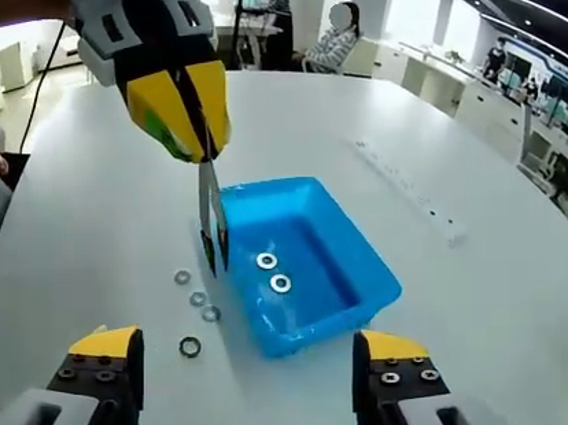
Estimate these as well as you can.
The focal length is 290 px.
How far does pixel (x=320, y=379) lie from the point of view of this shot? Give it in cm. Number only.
20.6

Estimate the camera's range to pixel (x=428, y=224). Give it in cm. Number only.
38.6

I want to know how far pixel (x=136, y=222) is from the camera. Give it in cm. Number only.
29.4

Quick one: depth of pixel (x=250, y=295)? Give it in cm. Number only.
21.7

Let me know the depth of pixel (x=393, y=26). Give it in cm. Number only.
372.5

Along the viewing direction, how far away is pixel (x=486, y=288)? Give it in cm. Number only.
30.7

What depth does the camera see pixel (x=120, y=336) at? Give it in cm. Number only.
12.5

